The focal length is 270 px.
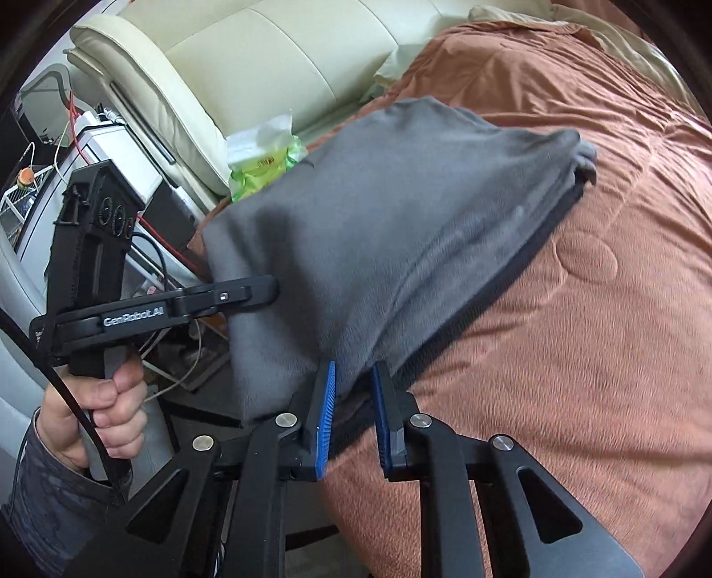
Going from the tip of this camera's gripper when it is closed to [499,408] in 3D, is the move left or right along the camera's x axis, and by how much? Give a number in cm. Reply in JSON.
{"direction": "right", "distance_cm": 7.8}

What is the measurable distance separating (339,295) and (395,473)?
94mm

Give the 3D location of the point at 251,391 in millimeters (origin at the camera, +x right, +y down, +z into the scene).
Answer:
(-50, 45, 130)

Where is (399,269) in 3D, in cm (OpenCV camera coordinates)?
(2.4, -1.5, 14.3)

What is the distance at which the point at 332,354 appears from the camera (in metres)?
0.13

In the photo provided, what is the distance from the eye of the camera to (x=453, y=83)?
339 mm

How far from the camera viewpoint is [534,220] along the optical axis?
170 millimetres

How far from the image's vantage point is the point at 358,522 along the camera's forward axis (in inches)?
4.38

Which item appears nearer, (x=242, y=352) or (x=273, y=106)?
(x=242, y=352)

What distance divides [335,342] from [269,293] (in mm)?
50

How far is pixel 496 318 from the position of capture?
163mm

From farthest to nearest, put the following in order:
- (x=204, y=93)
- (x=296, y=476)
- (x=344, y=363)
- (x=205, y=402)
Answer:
1. (x=205, y=402)
2. (x=204, y=93)
3. (x=344, y=363)
4. (x=296, y=476)

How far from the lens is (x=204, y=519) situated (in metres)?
0.04

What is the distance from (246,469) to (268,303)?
0.357ft

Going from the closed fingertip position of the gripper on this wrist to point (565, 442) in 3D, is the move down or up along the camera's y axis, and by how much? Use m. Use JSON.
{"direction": "down", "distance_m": 0.037}

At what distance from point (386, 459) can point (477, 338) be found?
0.12 m

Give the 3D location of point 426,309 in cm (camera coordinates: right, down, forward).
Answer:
(3.9, 0.5, 14.7)

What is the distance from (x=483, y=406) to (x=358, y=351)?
0.08 m

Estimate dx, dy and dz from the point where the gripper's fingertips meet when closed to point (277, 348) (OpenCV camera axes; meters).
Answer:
(-0.040, -0.011, 0.014)

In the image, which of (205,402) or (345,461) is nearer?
(345,461)

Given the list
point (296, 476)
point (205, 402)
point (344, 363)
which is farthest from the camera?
point (205, 402)

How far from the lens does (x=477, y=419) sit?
0.428 feet

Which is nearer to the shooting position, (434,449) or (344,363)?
(434,449)

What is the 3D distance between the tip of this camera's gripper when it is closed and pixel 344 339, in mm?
19

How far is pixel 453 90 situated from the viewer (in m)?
0.34

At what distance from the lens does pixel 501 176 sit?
17.2 cm

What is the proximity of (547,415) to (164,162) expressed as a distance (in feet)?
2.37
